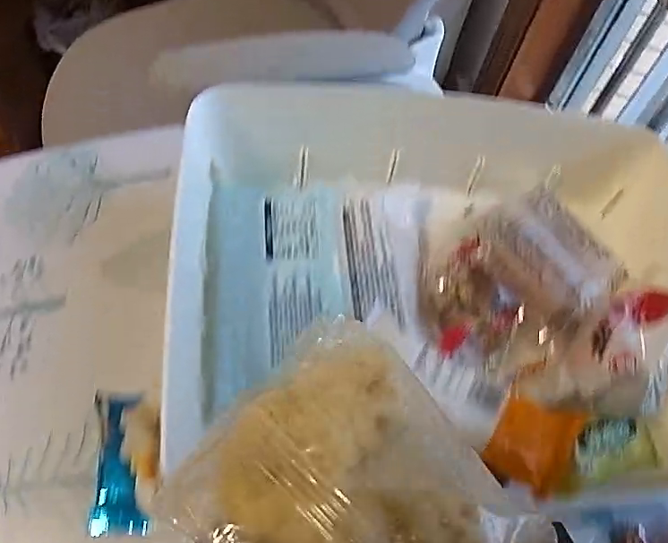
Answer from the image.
Which is closer to the camera if you compare the point at <98, 41> and the point at <181, 383>?
The point at <181, 383>
How far is the point at <254, 335> from the point at <52, 502>?
~14.9 cm
Say the depth of the point at <52, 502>.
~25.9 cm
Determine whether the point at <435, 119> is positioned at a distance of less than 17 cm from the camera. Yes or no?
No
Depth of the point at <560, 314> from the viewer?
~30.8 cm
Tell me the distance from the viewpoint to the point at <531, 366>.
~30.1 cm
how far apart the point at <98, 41> and the point at <435, 119>
~67.4 cm
